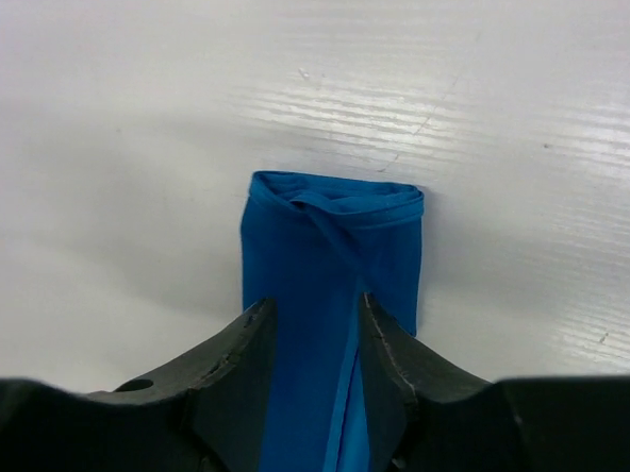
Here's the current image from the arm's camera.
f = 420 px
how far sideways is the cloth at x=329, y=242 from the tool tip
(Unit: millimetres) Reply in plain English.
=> Should be 5 mm right.
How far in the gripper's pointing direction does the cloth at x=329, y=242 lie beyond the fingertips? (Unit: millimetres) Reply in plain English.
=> Estimated 42 mm.
